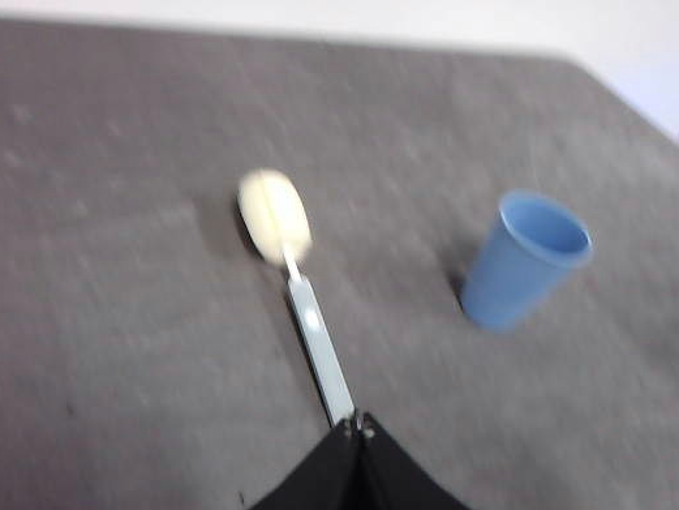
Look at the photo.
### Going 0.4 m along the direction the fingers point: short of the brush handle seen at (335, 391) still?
no

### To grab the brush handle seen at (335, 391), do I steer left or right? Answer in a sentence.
With the gripper as reference, the brush handle seen at (335, 391) sits to the left.

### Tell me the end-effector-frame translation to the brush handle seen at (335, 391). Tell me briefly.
Go 1.6 cm left, 13.0 cm down and 26.5 cm forward.

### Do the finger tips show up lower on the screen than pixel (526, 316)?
Yes.

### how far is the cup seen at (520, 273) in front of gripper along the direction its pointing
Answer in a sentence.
The cup seen at (520, 273) lies ahead of the gripper tips, along the gripper axis, by 34.2 cm.

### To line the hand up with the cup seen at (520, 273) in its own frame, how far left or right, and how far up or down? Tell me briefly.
Move 13.1 cm right and 6.4 cm down.

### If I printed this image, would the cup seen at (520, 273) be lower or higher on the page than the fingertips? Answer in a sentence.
In the image, the cup seen at (520, 273) appears higher than the fingertips.

